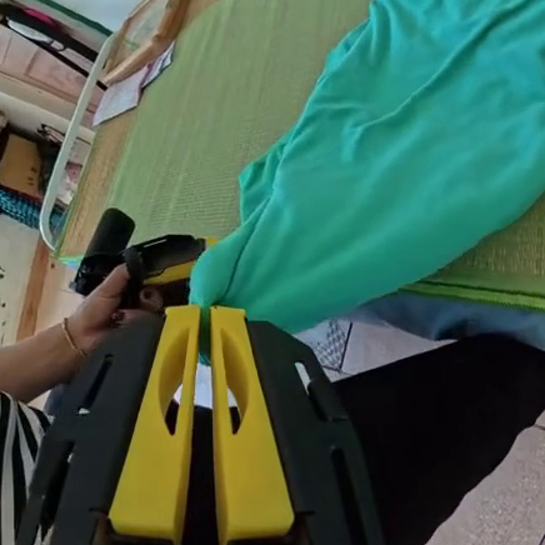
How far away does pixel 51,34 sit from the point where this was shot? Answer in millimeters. 1204 mm.
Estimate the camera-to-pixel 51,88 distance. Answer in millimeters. 1972 mm.
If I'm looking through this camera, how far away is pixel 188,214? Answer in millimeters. 702 mm.
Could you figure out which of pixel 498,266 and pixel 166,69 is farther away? Pixel 166,69.
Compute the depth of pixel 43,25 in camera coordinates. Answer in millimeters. 1163 mm.
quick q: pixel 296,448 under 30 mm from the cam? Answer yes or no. No.
